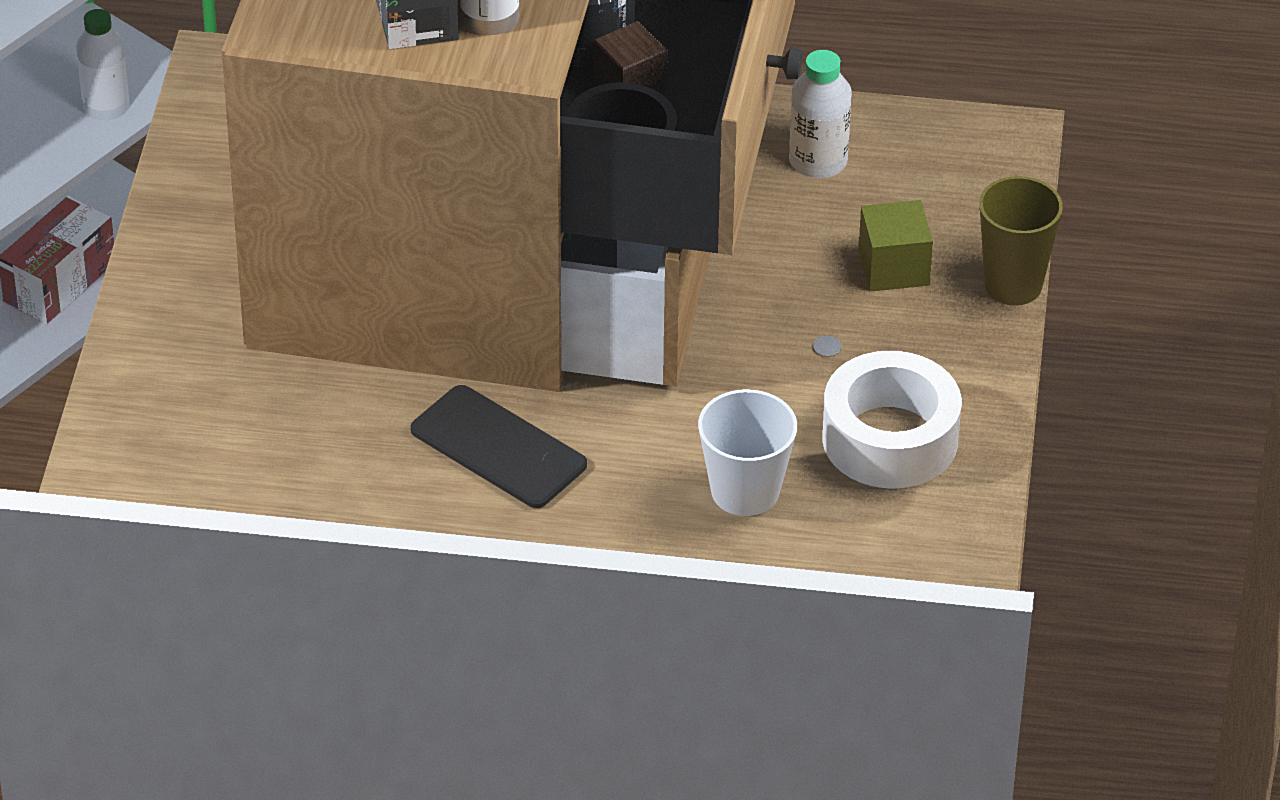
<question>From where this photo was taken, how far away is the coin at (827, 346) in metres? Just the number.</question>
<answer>3.90</answer>
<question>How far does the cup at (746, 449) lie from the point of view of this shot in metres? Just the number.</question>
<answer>3.79</answer>
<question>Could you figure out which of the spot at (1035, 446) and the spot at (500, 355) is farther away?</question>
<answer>spot at (1035, 446)</answer>
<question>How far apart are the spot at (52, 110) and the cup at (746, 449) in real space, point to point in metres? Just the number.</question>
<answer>1.57</answer>
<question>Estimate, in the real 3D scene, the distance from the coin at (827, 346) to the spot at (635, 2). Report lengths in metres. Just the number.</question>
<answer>0.35</answer>
